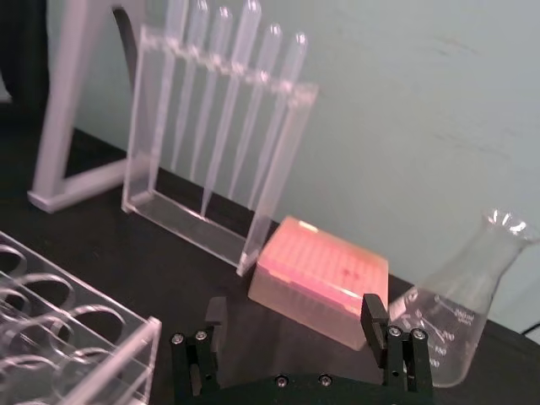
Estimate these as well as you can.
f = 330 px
the point at (411,105) depth value (cm)	60.5
the point at (111,249) distance from lens (cm)	31.8
which nearer the point at (211,199) or the point at (419,123)	point at (211,199)
